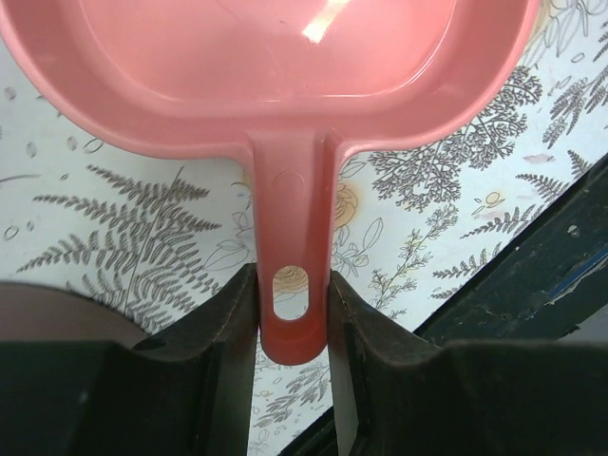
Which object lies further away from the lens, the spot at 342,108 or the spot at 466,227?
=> The spot at 466,227.
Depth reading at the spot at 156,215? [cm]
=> 17 cm.
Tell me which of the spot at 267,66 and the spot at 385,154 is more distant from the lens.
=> The spot at 385,154.
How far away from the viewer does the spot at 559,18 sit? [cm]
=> 15 cm.
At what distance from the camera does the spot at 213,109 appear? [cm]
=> 13 cm.
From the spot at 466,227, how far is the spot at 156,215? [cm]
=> 16 cm.
